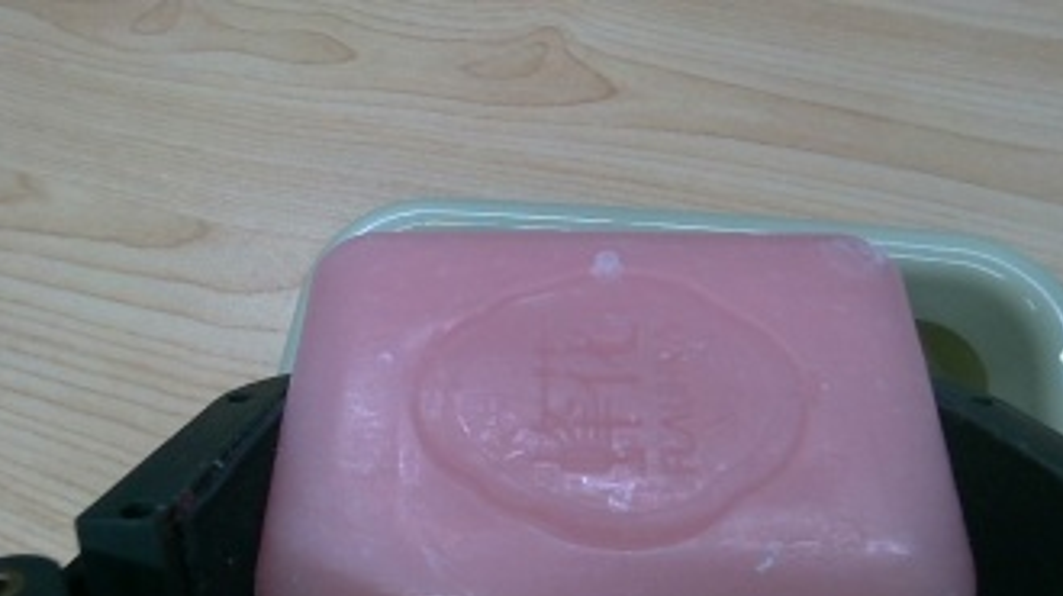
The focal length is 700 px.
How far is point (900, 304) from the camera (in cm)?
8.1
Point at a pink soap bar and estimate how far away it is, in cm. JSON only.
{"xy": [613, 462], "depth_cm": 7.2}
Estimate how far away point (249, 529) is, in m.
0.07
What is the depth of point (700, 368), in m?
0.08
